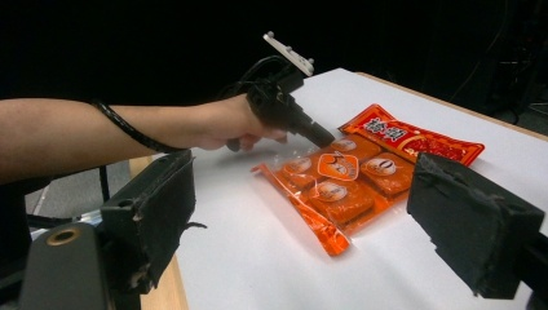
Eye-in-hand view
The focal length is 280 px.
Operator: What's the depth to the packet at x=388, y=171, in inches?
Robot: About 13.9 inches
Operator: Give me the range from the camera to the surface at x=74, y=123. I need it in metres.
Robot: About 0.325 metres
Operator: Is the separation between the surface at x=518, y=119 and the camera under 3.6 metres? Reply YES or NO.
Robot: YES
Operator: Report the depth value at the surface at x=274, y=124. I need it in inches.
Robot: About 14.4 inches
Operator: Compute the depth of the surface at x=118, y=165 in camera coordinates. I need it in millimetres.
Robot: About 1606 millimetres
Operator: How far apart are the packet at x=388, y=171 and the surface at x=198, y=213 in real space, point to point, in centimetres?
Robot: About 24.6 centimetres
